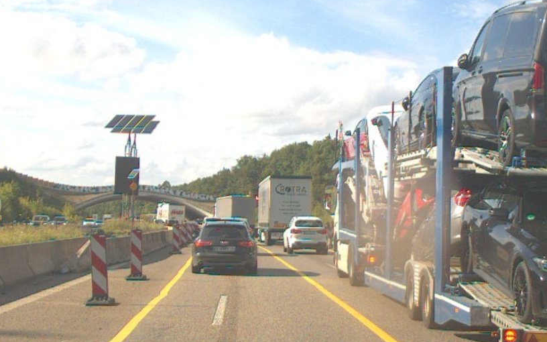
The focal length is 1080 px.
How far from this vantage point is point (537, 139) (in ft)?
37.4

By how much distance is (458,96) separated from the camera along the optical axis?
14247 millimetres

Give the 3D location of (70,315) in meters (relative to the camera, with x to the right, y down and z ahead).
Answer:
(-3.18, 2.16, 16.92)

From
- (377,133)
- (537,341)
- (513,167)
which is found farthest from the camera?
(377,133)

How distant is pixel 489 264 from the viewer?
1382 centimetres

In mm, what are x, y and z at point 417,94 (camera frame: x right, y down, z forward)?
(2389, -1198, 18004)

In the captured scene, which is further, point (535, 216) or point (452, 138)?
point (452, 138)

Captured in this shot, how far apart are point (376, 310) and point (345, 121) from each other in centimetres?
1003

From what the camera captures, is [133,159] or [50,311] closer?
[50,311]

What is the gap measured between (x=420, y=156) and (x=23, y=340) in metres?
7.27

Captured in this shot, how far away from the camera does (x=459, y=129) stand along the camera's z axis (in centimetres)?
1423

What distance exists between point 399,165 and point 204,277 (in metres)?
10.6

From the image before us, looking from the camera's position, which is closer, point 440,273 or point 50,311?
point 440,273

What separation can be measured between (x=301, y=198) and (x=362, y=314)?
47.4 meters

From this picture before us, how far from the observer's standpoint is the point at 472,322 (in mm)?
12864

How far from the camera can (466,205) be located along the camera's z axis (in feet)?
51.9

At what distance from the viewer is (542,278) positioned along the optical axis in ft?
36.8

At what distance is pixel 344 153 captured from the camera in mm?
27843

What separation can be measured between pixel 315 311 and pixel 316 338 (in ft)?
14.0

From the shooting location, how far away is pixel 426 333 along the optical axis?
48.1 feet

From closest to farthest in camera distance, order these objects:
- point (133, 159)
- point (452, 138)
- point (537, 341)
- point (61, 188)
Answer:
point (537, 341) → point (452, 138) → point (61, 188) → point (133, 159)

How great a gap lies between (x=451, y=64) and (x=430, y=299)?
3.47 m

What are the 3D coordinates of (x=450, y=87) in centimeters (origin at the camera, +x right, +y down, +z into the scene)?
(232, -104, 1420)
